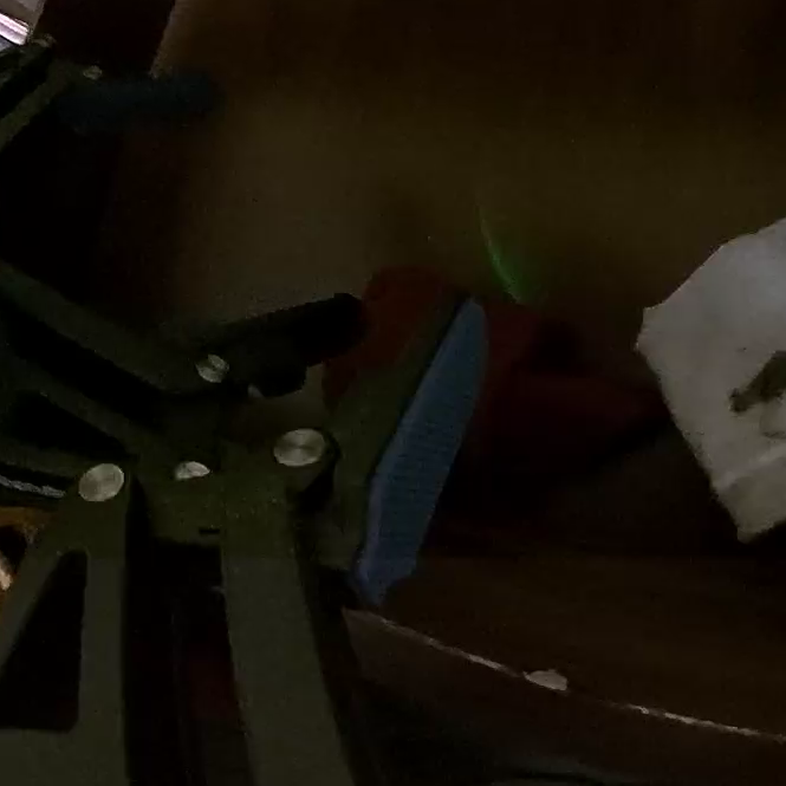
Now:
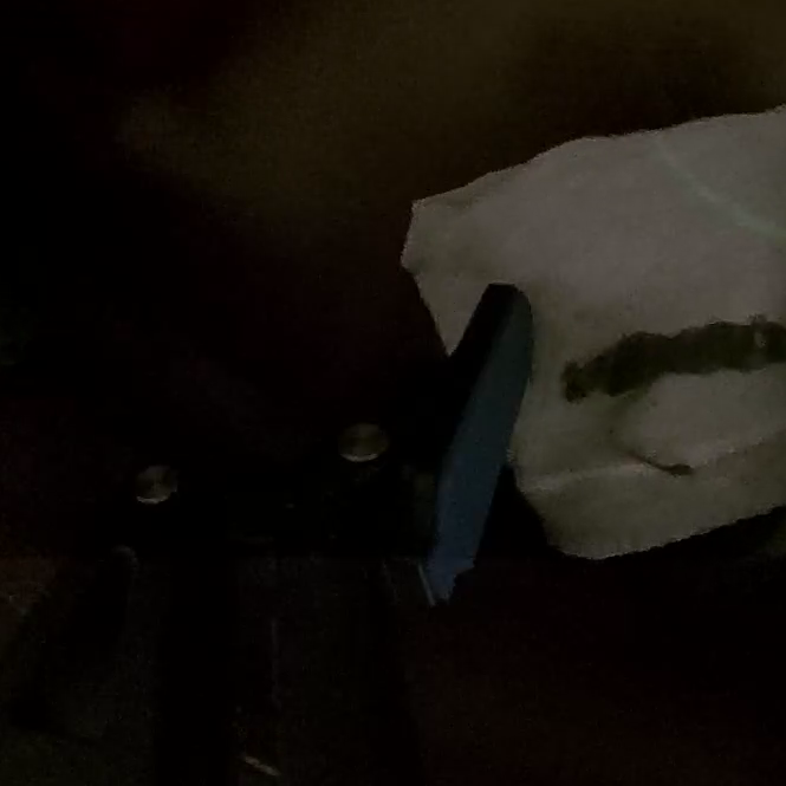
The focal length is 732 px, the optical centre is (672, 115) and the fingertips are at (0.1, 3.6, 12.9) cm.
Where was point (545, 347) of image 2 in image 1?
[718, 380]
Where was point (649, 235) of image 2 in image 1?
[781, 284]
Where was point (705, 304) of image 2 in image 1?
out of view
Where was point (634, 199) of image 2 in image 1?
[769, 262]
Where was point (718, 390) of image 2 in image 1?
out of view
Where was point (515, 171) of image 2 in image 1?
[698, 271]
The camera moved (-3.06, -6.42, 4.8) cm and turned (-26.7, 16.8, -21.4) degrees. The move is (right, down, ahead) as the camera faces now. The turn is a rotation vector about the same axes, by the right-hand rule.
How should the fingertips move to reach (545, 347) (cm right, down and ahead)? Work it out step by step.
Match in image 1: (718, 380)
Lens distortion: small
Without the rotation = (718, 380) rotated by (26.7, -16.8, 21.4) degrees = (469, -6)
Parallax in y = -6 - 347 = -353 px
Pixels from centre = -6 - 115 = -121 px
Depth = (focal length * move down - pixels from centre * move ahead) / parallax = (732 * (-6.42) - (-121) * 4.8) / (-353) = (-4699.44 - (-580.8)) / (-353) = -4118.64 / (-353) = 11.7 cm
Right of the camera: about -2.1 cm
Down from the camera: about 3.9 cm
Offset = (right, down, depth) - fingertips = (-2.1, 3.9, 11.7) - (0.1, 3.6, 12.9) = (-2.2, 0.3, -1.2) cm
Is that point where the fingertips would close? maybe
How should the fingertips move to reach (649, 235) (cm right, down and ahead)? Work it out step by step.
Match in image 1: (781, 284)
Lens distortion: small
Without the rotation = (781, 284) rotated by (26.7, -16.8, 21.4) degrees = (561, -71)
Parallax in y = -71 - 235 = -306 px
Pixels from centre = -71 - 115 = -186 px
Depth = (focal length * move down - pixels from centre * move ahead) / parallax = (732 * (-6.42) - (-186) * 4.8) / (-306) = (-4699.44 - (-892.8)) / (-306) = -3806.64 / (-306) = 12.4 cm
Right of the camera = (x - centre x) * depth / focal length = (649 - 672) * 12.4 / 732 = -0.4 cm
Down from the camera = (y - centre y) * depth / focal length = (235 - 115) * 12.4 / 732 = 2.0 cm
Offset = (right, down, depth) - fingertips = (-0.4, 2.0, 12.4) - (0.1, 3.6, 12.9) = (-0.5, -1.6, -0.5) cm
Is that point where the fingertips would close? maybe
